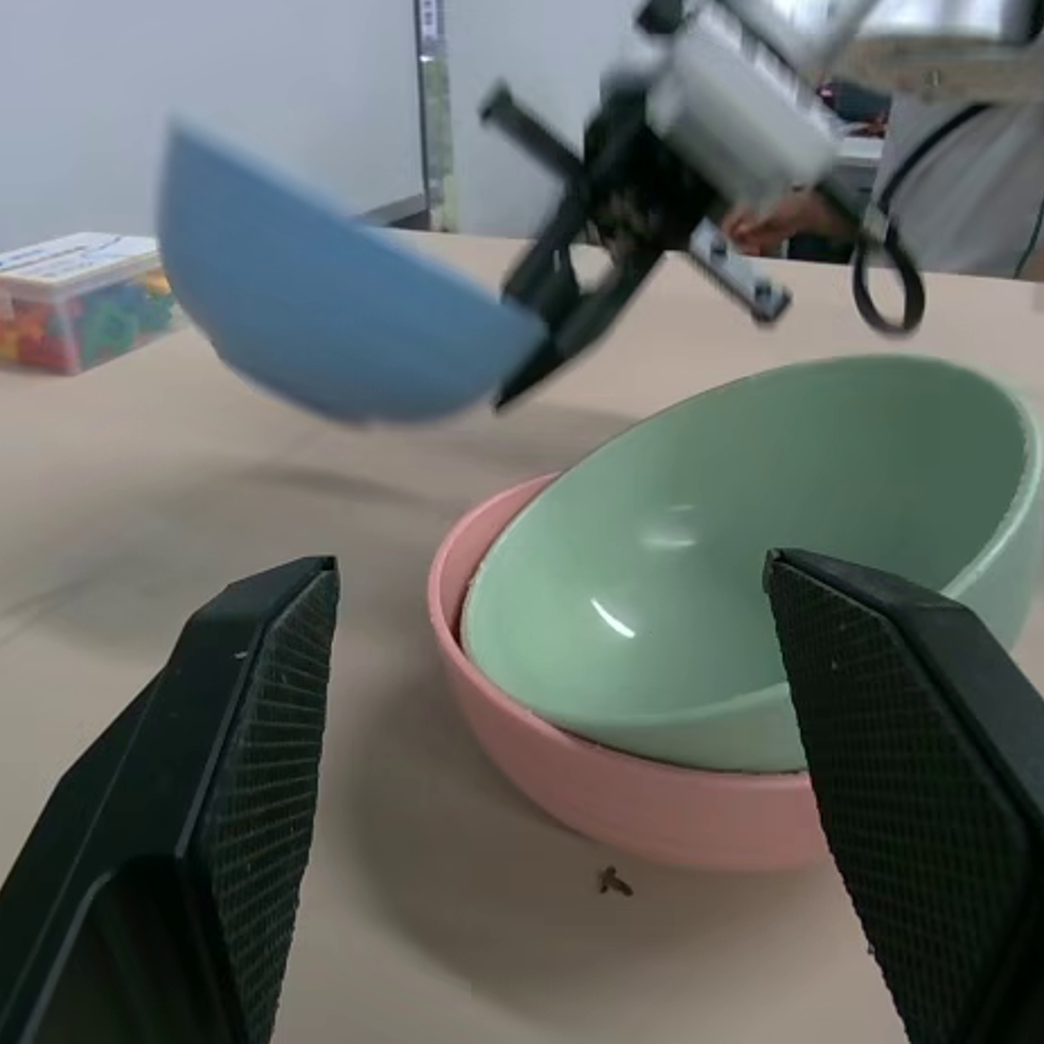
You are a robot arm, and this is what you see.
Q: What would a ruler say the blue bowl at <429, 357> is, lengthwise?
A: 10.9 cm.
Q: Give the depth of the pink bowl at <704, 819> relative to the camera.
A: 17.0 cm.
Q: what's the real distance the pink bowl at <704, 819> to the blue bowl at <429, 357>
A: 14.9 cm.
